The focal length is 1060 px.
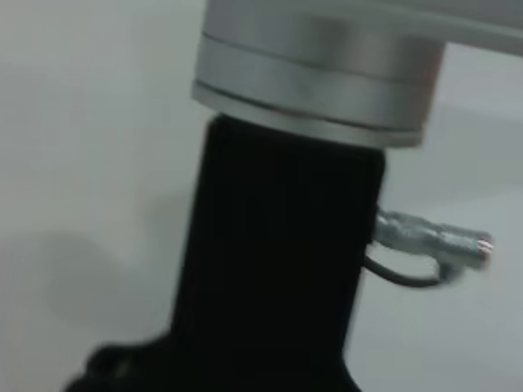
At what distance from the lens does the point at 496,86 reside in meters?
0.639

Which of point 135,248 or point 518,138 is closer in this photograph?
point 135,248

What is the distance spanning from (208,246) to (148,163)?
0.887 feet

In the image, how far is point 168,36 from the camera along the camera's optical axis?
0.634 meters

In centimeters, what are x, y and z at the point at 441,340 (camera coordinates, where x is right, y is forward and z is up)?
(7.4, 43.5, -5.9)

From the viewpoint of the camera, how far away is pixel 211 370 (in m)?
0.252

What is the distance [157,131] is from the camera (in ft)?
1.772

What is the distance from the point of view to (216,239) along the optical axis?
0.250 m

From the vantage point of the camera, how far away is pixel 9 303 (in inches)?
16.37

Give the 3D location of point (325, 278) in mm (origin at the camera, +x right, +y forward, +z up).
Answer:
(15, 250, -19)

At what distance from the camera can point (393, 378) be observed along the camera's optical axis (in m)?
0.412

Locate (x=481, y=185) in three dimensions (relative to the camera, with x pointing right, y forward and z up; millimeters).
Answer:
(112, 541, 5)

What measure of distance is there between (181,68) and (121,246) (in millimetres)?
174

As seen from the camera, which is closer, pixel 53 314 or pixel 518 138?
pixel 53 314

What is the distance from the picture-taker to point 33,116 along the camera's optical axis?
1.759ft

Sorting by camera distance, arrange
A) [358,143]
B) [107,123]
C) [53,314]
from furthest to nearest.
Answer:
[107,123]
[53,314]
[358,143]

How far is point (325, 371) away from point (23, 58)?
383mm

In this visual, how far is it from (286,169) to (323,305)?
0.110ft

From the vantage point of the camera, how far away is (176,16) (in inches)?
25.94

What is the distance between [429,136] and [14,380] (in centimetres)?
28.3

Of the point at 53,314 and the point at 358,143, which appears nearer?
the point at 358,143

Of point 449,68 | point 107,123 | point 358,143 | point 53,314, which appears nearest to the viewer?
point 358,143

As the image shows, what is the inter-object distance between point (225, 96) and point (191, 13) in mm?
431
